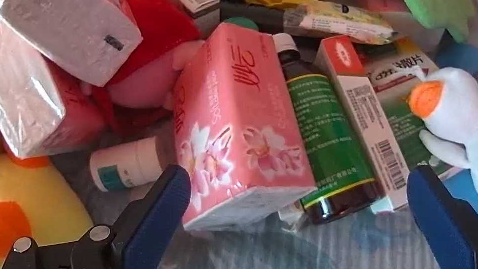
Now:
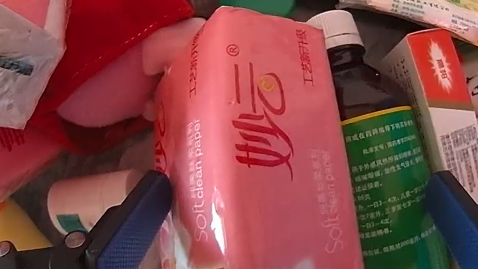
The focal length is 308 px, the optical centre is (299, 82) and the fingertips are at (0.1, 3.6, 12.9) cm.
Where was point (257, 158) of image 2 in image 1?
[243, 80]
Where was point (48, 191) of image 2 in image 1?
[90, 156]
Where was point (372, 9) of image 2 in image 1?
[301, 28]
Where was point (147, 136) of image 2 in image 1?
[162, 124]
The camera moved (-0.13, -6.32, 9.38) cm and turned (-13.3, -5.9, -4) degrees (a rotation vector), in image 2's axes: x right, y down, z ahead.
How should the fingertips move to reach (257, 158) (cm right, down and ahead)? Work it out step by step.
In image 1: (243, 80)
Lens distortion: small
Without the rotation = (243, 80) rotated by (13.3, 5.9, 4) degrees = (277, 5)
Shift in y = 5 − 158 = -153 px
Pixels from centre = 5 − 82 = -77 px
Depth = (focal length × move down − pixels from centre × move ahead) / shift = (308 × (-6.32) − (-77) × 9.38) / (-153) = (-1946.56 − (-722.26)) / (-153) = -1224.3 / (-153) = 8.0 cm
Right of the camera = (x − centre x) × depth / focal length = (257 − 299) × 8.0 / 308 = -1.1 cm
Down from the camera = (y − centre y) × depth / focal length = (158 − 82) × 8.0 / 308 = 2.0 cm
Offset = (right, down, depth) − fingertips = (-1.1, 2.0, 8.0) − (0.1, 3.6, 12.9) = (-1.2, -1.6, -4.9) cm
Would the fingertips close on that exact spot? no
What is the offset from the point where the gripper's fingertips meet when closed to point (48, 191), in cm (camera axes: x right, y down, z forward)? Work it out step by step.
In image 1: (90, 156)
Lens distortion: too large to triangulate
Estimated depth ≈ 14.9 cm
Right of the camera ≈ -17.3 cm
Down from the camera ≈ 7.5 cm
Offset = (right, down, depth) − fingertips = (-17.3, 7.5, 14.9) − (0.1, 3.6, 12.9) = (-17.4, 3.9, 2.0) cm
Would the fingertips close on that exact spot? no
